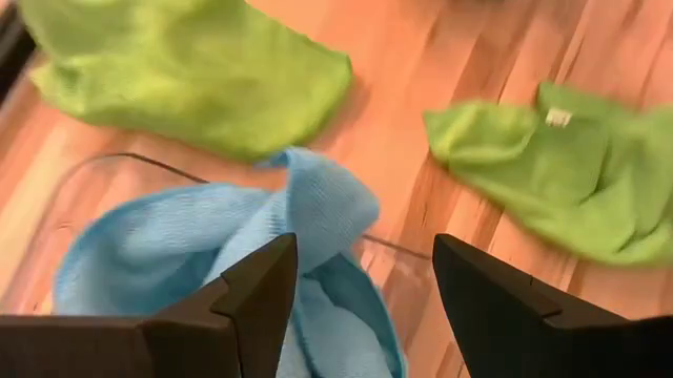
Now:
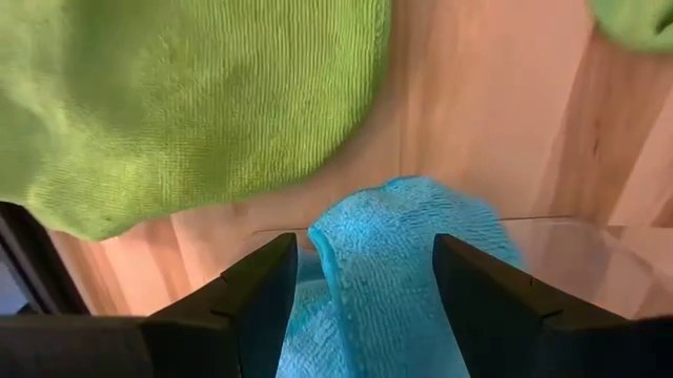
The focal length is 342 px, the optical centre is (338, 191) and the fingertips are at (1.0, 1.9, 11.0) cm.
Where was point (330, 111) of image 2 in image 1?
[292, 126]
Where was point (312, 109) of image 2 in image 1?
[281, 120]
